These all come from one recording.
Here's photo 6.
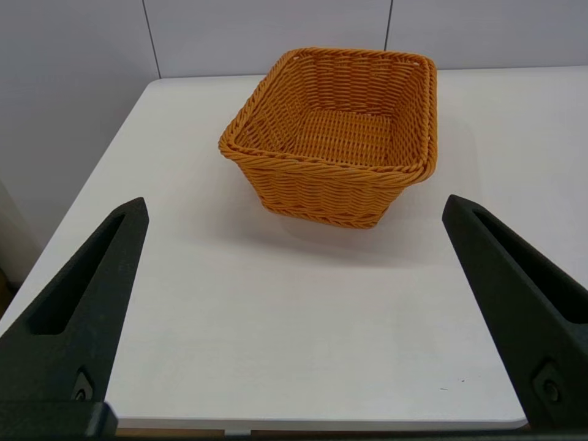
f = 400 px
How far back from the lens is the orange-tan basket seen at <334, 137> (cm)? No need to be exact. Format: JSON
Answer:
{"estimate_cm": 53}
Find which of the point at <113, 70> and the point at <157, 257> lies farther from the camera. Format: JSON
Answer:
{"estimate": "point at <113, 70>"}
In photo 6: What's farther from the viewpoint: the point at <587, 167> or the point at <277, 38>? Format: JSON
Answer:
{"estimate": "point at <277, 38>"}
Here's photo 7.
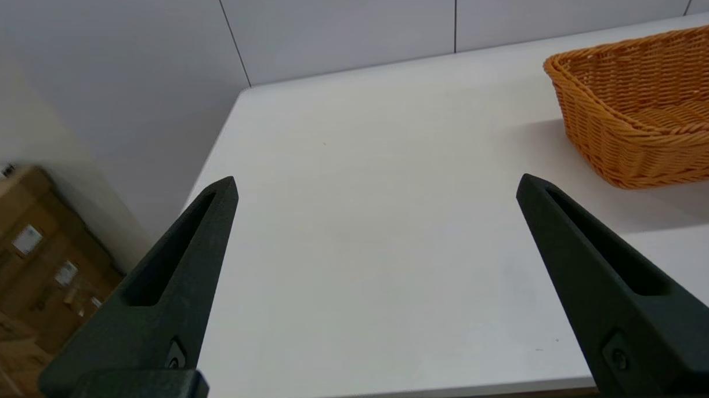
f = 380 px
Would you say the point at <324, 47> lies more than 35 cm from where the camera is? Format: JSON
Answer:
{"estimate": true}
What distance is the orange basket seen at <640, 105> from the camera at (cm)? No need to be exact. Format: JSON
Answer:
{"estimate_cm": 45}
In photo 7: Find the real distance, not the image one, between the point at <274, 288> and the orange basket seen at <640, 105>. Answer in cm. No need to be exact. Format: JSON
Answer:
{"estimate_cm": 48}
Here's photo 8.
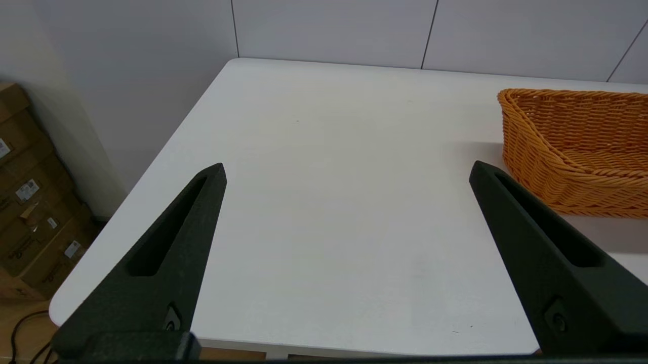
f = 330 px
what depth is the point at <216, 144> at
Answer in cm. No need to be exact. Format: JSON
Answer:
{"estimate_cm": 46}
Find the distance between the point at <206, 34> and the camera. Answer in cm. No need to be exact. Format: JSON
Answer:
{"estimate_cm": 67}
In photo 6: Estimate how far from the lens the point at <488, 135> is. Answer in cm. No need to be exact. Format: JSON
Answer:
{"estimate_cm": 54}
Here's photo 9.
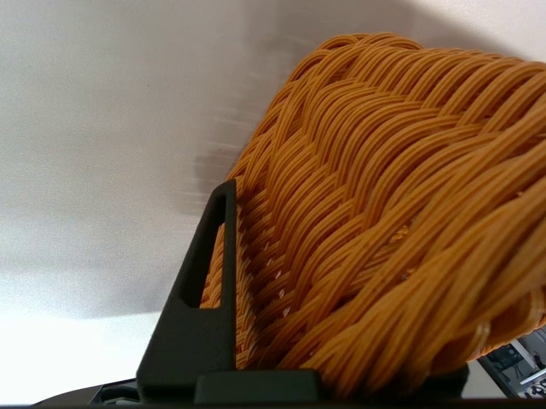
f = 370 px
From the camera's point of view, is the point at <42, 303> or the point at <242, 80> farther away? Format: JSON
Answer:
{"estimate": "point at <42, 303>"}
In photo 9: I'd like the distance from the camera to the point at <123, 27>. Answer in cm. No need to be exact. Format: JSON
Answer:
{"estimate_cm": 12}
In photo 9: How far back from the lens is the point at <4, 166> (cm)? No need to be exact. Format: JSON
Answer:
{"estimate_cm": 13}
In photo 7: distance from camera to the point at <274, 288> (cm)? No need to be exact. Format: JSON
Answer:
{"estimate_cm": 35}
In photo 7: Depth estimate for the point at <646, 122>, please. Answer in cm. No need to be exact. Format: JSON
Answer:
{"estimate_cm": 43}
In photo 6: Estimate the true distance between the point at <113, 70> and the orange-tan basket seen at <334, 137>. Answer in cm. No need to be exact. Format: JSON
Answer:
{"estimate_cm": 44}
